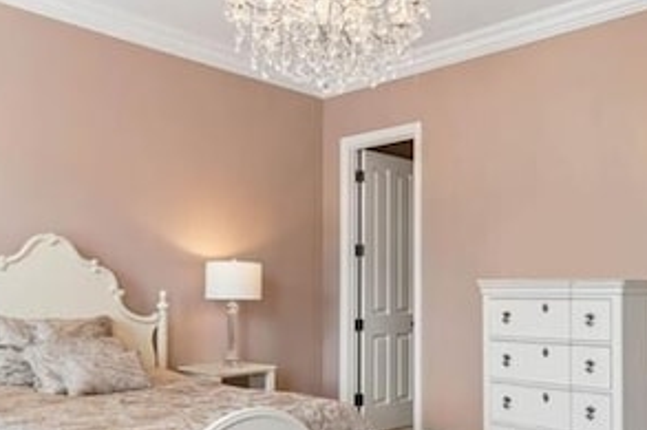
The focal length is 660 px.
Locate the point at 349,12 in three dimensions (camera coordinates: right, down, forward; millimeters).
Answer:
(113, -737, 2606)

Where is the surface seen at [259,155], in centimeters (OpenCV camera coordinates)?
(-44, -40, 501)

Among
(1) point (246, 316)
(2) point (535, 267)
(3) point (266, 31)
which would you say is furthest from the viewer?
(1) point (246, 316)

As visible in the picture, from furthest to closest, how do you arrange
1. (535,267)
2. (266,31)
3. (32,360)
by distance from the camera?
(535,267) → (32,360) → (266,31)

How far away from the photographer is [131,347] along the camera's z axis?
4.04 m

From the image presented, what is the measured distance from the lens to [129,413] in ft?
8.64

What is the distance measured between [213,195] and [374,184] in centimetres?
134

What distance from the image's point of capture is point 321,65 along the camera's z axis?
2.90m

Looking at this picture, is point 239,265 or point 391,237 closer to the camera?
point 239,265

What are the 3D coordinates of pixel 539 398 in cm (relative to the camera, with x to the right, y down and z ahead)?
(118, 100, 341)

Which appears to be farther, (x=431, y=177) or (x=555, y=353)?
(x=431, y=177)

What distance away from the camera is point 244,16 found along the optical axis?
8.62 ft

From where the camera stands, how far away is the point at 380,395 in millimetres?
5187

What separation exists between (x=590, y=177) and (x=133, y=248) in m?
2.81

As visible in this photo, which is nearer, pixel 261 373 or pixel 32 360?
pixel 32 360

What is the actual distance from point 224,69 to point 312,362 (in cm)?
223

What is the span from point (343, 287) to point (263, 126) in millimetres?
1332

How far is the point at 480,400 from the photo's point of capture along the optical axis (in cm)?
416

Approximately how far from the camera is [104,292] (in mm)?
4032

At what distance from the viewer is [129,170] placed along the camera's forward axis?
4330 millimetres

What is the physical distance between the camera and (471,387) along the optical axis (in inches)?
166

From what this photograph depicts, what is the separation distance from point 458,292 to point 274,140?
70.7 inches

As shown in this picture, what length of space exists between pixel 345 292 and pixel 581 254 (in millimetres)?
1954
